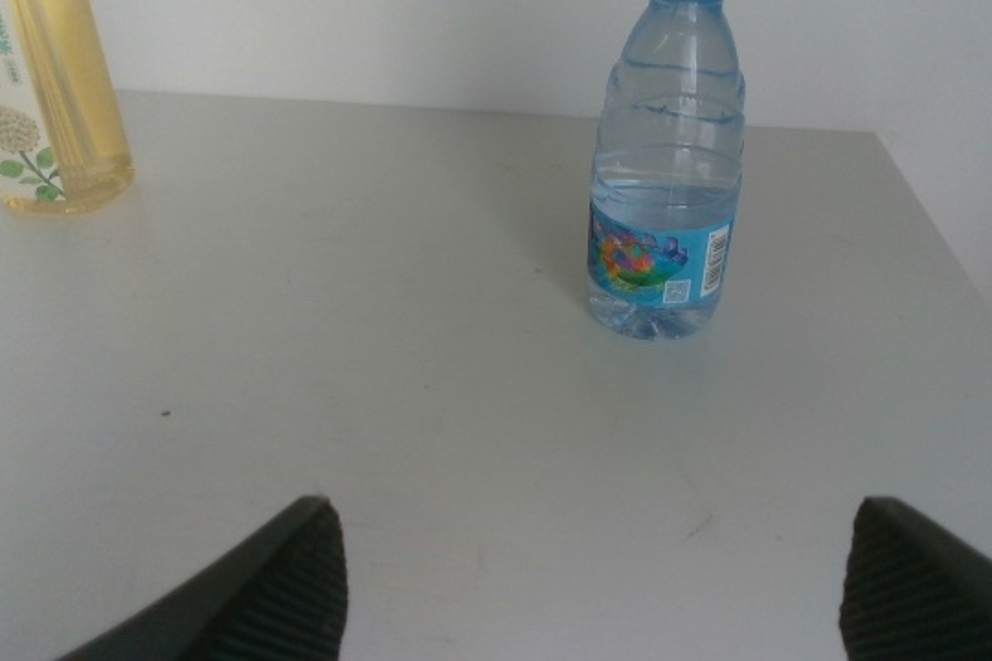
Estimate the distance between the fingertips and the tea bottle @ column 43, row 111. (Unit: centimetres)
43.4 cm.
